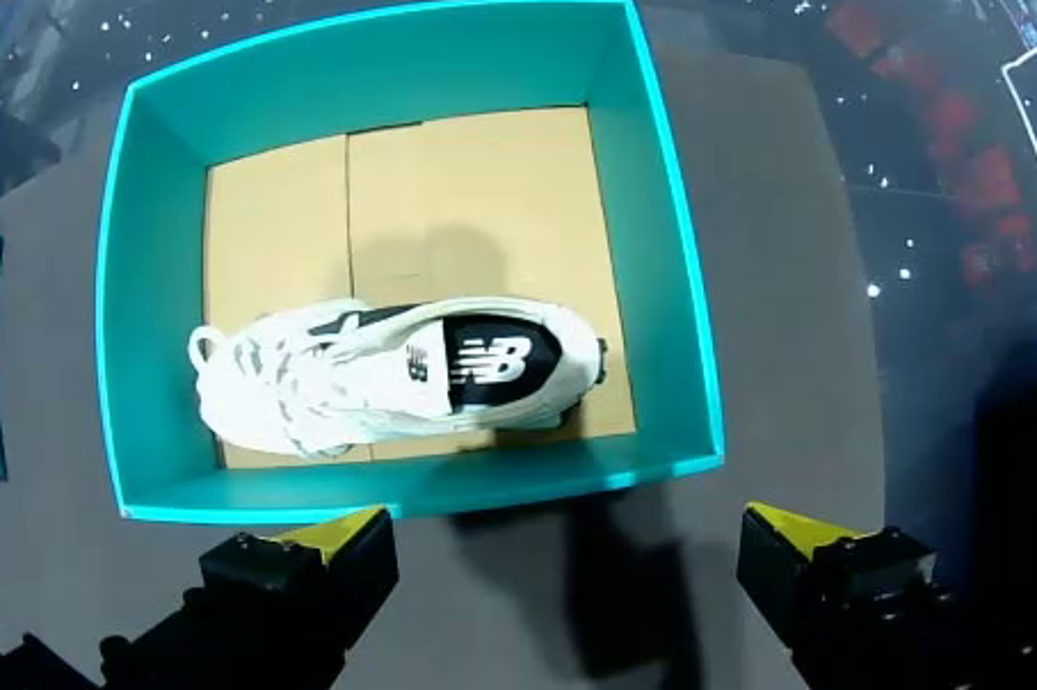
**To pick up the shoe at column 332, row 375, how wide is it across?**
It's about 76 millimeters across.

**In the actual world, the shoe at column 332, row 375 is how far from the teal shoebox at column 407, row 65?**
My estimate is 222 millimeters.

